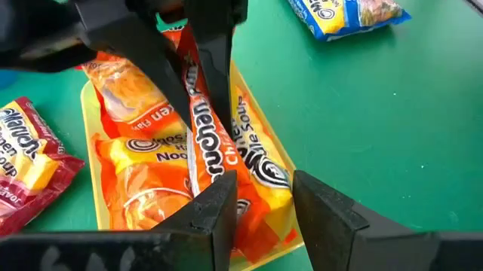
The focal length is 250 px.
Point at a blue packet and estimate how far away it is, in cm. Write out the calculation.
Position in the image: (336, 19)
Opposite edges: (302, 20), (404, 20)
Size in pixels = 404 - 302 = 102 px
Real size ≈ 12.2 cm
Distance from the camera = focal length * real size / size in pixels = 250 * 12.2 / 102 = 29.9 cm
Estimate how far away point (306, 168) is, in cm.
22.7
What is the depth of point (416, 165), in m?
0.222
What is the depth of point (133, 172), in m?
0.153
